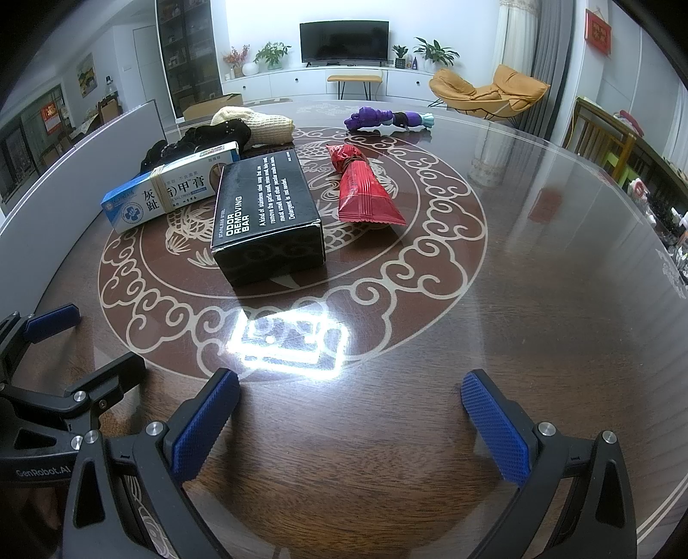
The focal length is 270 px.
At what distance from the camera does the spot at <167, 207> appear, in cm? Answer in JSON.
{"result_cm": 19.3}

Judging from the image, how far is the spot at <167, 207> from the spot at <375, 416>, in cm? Answer in JSON.
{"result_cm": 23.8}

the spot at <418, 130> further from lens than the spot at <355, 492>
Answer in JSON.
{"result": true}

distance from camera to the spot at <498, 476>, in cm? Answer in JSON.
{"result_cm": 8.6}

How far is the spot at <229, 330> beyond the spot at <434, 455> as seen from the camera, in cm? Answer in JSON.
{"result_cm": 3.7}

Tell me how far into the scene the spot at <375, 416> sits, measured from the camera. Use cm. Answer in JSON.
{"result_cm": 10.8}

How far are the spot at <229, 330> and the spot at <355, 492> from each other, in cm? Answer in JSON.
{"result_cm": 10.3}

